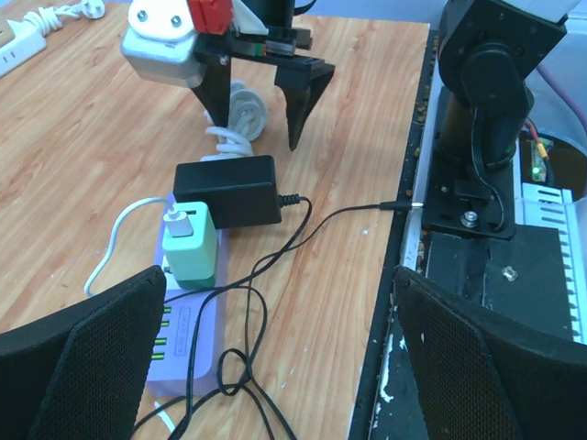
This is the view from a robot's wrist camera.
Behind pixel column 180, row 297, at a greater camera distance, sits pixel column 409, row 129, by 15 cm.
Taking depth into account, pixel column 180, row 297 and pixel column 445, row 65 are 25 cm apart.
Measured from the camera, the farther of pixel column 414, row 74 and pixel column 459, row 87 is pixel column 414, row 74.
